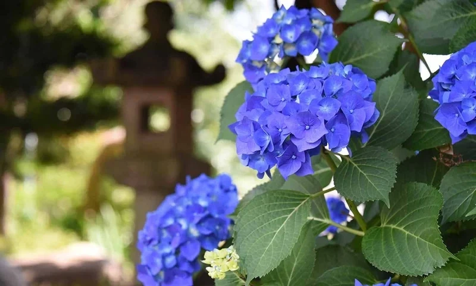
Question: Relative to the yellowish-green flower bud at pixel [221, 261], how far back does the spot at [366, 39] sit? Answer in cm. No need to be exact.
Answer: The spot at [366, 39] sits 21 cm further back.

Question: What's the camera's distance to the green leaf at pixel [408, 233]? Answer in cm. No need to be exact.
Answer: Depth: 79 cm.

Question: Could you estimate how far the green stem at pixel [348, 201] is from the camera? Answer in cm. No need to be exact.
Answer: 83 cm or so.

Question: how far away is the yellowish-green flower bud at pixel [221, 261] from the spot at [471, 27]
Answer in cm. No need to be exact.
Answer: Close to 39 cm.

